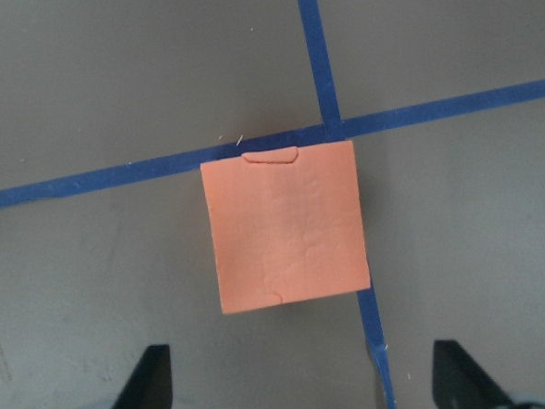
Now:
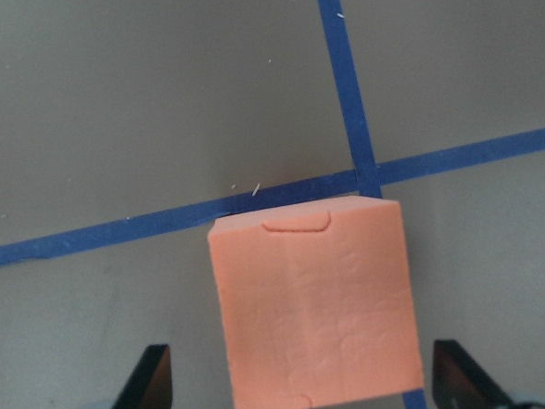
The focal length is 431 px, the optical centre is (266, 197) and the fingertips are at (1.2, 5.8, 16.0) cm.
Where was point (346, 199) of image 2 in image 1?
[313, 145]
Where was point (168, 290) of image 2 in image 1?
[164, 225]
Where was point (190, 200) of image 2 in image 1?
[183, 149]
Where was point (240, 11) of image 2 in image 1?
out of view
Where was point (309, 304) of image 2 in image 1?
[280, 221]
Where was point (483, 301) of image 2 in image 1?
[429, 237]
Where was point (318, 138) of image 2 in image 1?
[292, 97]
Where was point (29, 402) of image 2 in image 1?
[45, 320]
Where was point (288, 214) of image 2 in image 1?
[265, 152]
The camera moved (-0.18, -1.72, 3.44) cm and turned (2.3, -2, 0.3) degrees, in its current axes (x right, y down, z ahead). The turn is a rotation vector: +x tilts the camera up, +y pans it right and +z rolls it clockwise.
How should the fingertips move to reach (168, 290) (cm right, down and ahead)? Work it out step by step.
In image 1: (164, 225)
Lens distortion: small
With the camera's turn undone = (164, 225) rotated by (-2.3, 2, -0.3) degrees = (180, 243)
Shift in y = 243 - 290 = -47 px
Pixels from centre = 243 - 197 = 46 px
Depth = (focal length × move down - pixels from centre × move ahead) / shift = (431 × (-1.72) - 46 × 3.44) / (-47) = (-741.32 - 158.24) / (-47) = -899.56 / (-47) = 19.1 cm
Right of the camera = (x - centre x) × depth / focal length = (168 - 266) × 19.1 / 431 = -4.3 cm
Down from the camera = (y - centre y) × depth / focal length = (290 - 197) × 19.1 / 431 = 4.1 cm
Offset = (right, down, depth) - fingertips = (-4.3, 4.1, 19.1) - (1.2, 5.8, 16.0) = (-5.5, -1.7, 3.1) cm
Between the fingers? no
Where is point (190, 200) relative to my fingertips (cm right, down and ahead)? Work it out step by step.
In image 1: (183, 149)
Lens distortion: small
With the camera's turn undone = (183, 149) rotated by (-2.3, 2, -0.3) degrees = (199, 167)
Shift in y = 167 - 200 = -33 px
Pixels from centre = 167 - 197 = -30 px
Depth = (focal length × move down - pixels from centre × move ahead) / shift = (431 × (-1.72) - (-30) × 3.44) / (-33) = (-741.32 - (-103.2)) / (-33) = -638.12 / (-33) = 19.3 cm
Right of the camera = (x - centre x) × depth / focal length = (190 - 266) × 19.3 / 431 = -3.4 cm
Down from the camera = (y - centre y) × depth / focal length = (200 - 197) × 19.3 / 431 = 0.1 cm
Offset = (right, down, depth) - fingertips = (-3.4, 0.1, 19.3) - (1.2, 5.8, 16.0) = (-4.6, -5.7, 3.3) cm
Between the fingers? no
